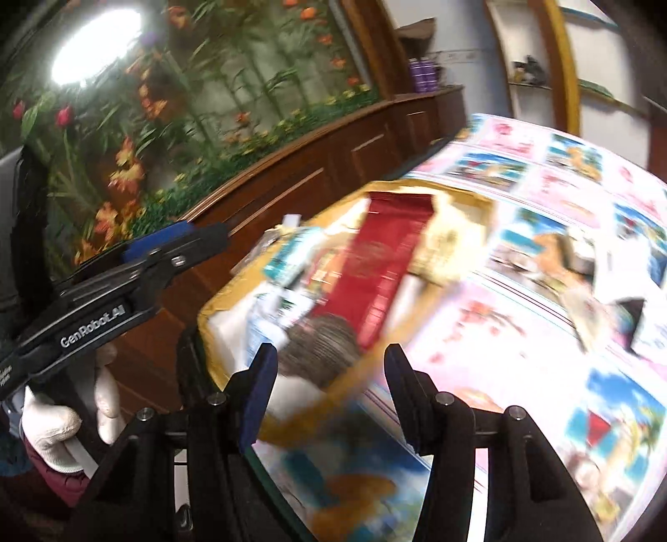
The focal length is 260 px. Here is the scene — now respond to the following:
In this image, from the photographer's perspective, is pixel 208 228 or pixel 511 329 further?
pixel 511 329

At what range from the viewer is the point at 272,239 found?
80.6cm

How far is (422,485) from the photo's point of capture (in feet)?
0.386

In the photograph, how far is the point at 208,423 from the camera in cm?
6.3

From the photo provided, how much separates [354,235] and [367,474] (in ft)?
0.652

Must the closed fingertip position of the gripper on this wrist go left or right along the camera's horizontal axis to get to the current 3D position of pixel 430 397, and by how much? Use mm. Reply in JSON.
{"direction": "right", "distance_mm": 33}

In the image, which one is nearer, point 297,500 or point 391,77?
point 297,500

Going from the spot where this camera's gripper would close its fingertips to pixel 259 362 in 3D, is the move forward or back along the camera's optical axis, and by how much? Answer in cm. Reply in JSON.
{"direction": "back", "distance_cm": 2.8}

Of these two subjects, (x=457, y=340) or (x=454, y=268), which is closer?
(x=454, y=268)

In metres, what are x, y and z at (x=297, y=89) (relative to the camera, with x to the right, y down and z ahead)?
(-0.141, -0.827, 0.869)

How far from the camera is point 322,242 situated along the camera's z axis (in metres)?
0.238

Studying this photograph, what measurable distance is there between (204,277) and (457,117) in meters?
1.621

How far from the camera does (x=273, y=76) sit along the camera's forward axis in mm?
783

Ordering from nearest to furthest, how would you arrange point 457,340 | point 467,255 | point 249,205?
point 467,255, point 457,340, point 249,205

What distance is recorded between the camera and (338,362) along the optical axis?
15.9 centimetres

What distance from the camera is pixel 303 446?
16.1 cm

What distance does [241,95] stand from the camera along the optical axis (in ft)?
2.461

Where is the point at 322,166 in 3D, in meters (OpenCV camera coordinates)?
(-0.034, -0.489, 1.010)

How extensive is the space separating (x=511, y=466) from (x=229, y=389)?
0.318 ft

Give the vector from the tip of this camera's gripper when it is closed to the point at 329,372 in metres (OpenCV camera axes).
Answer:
(-0.002, 0.020, 0.028)

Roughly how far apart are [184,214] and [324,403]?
34.20 inches

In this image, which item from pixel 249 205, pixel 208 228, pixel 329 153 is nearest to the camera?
pixel 208 228

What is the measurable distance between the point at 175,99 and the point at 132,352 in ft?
3.195

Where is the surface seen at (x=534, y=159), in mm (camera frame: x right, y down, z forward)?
(352, -213, 299)

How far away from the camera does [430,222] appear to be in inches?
8.33

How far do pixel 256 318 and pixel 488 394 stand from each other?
185 mm

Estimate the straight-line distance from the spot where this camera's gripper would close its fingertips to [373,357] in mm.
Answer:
31
